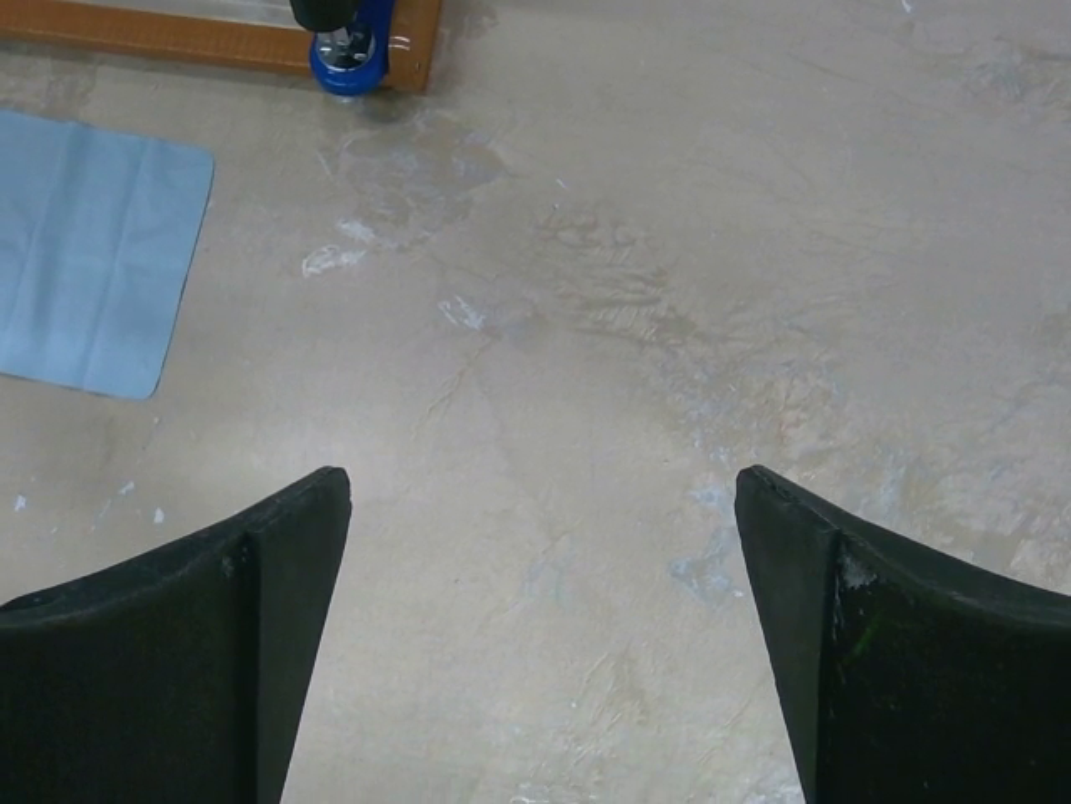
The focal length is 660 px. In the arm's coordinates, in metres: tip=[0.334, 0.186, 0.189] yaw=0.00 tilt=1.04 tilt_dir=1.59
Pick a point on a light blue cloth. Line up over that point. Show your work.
Light blue cloth: at (102, 208)
Going straight down, the gripper lands at: (556, 497)
Gap right in the picture: about -0.236 m
Gap up in the picture: about 0.150 m
Picture right, in the arm's axes = (cos(yaw), sin(yaw)) = (cos(0.00), sin(0.00)) = (1.000, 0.000)
Picture up, in the arm's axes = (-sin(yaw), cos(yaw)) = (0.000, 1.000)
Move = gap right * picture right + gap up * picture up = -0.236 * (1.000, 0.000) + 0.150 * (0.000, 1.000) = (-0.236, 0.150) m
Target = tip + move = (0.334, 0.186) + (-0.236, 0.150) = (0.098, 0.336) m
Length of the move = sqrt((-0.236)^2 + 0.150^2) = 0.280 m
Lined up to begin with (within 0.02 m)? 0.280 >= 0.02, so no
